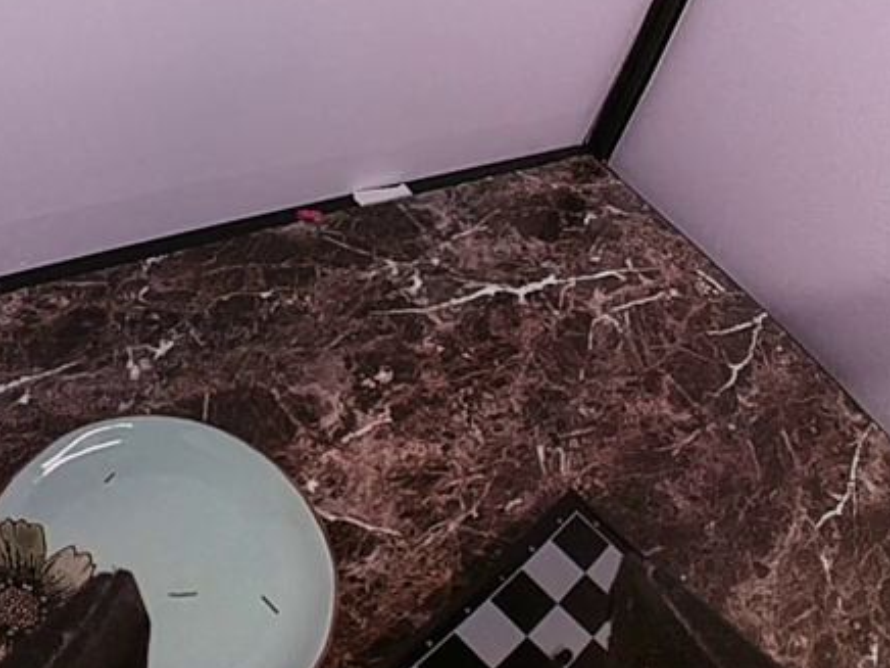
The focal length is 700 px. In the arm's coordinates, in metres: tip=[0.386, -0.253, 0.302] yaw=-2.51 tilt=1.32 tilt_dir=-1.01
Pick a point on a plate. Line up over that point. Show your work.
Plate: at (160, 499)
Spot straight below the gripper: below the picture
Gap right in the picture ≈ -0.055 m
Gap up in the picture ≈ 0.163 m
Picture right, in the arm's axes = (cos(yaw), sin(yaw)) = (cos(-2.51), sin(-2.51)) = (-0.807, -0.590)
Picture up, in the arm's axes = (-sin(yaw), cos(yaw)) = (0.590, -0.807)
Move = gap right × picture right + gap up × picture up = -0.055 × (-0.807, -0.590) + 0.163 × (0.590, -0.807) = (0.141, -0.099) m
Target = tip + move = (0.386, -0.253) + (0.141, -0.099) = (0.527, -0.352) m
Length of the move = √(0.141² + (-0.099)²) = 0.172 m
Lined up before the move (within 0.02 m)? 0.172 ≥ 0.02, so no
